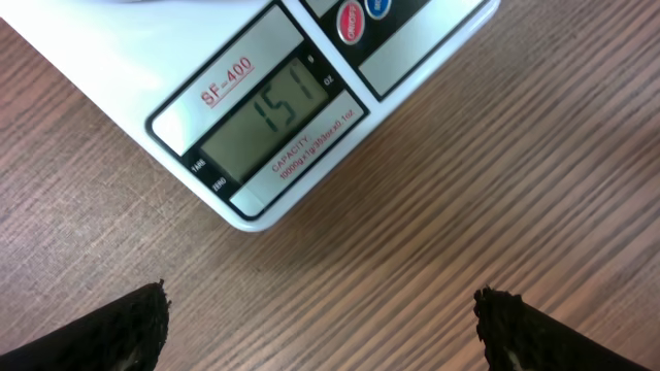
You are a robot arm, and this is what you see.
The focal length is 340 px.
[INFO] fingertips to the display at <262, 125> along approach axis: 5.6 cm
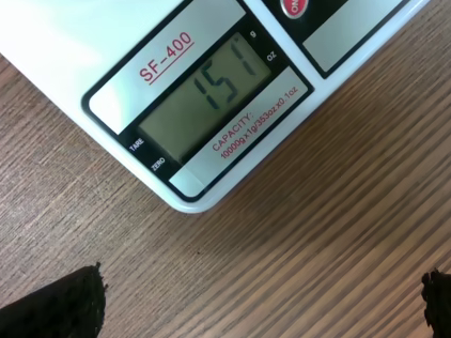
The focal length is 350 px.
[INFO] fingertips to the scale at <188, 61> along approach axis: 5.8 cm
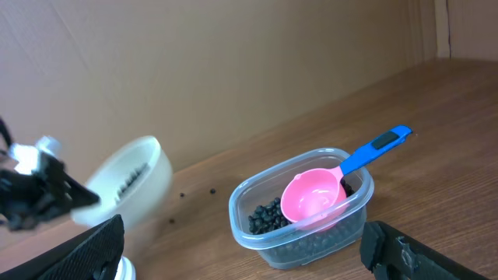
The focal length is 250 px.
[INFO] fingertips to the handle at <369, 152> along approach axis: 15.9 cm
